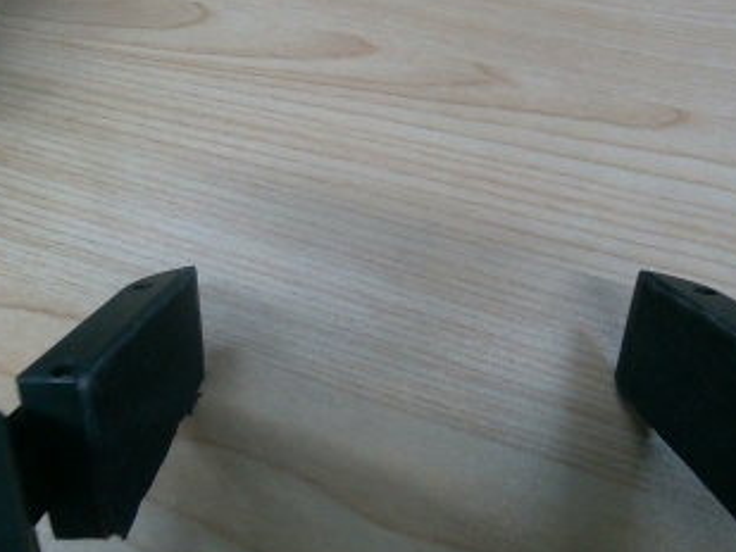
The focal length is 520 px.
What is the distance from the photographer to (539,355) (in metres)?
0.10

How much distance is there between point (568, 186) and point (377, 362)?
0.204 ft

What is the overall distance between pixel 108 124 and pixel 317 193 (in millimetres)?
58

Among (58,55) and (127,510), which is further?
(58,55)

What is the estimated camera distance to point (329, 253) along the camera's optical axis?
113mm

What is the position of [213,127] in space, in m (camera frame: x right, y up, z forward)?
(-0.039, 0.038, 0.130)

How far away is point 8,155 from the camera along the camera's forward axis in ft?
0.41

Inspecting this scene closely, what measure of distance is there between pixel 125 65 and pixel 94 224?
0.05 metres

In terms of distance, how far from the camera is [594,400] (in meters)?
0.10

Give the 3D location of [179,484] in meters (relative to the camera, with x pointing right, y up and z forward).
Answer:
(-0.033, -0.037, 0.091)

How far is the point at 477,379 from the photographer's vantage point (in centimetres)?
10.0

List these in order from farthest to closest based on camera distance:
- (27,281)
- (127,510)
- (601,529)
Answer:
(27,281), (601,529), (127,510)

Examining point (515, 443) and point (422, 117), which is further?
point (422, 117)

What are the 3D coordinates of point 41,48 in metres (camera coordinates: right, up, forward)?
(-0.092, 0.064, 0.143)

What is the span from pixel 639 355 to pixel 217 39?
0.13 meters

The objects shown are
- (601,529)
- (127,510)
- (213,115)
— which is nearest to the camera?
(127,510)

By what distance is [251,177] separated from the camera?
0.12m

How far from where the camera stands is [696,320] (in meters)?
0.07

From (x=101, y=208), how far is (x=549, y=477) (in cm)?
11.0

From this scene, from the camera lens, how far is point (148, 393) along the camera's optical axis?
68 millimetres

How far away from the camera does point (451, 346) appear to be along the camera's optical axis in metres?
0.10

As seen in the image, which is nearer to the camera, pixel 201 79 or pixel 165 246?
pixel 165 246

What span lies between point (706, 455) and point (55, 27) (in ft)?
0.60
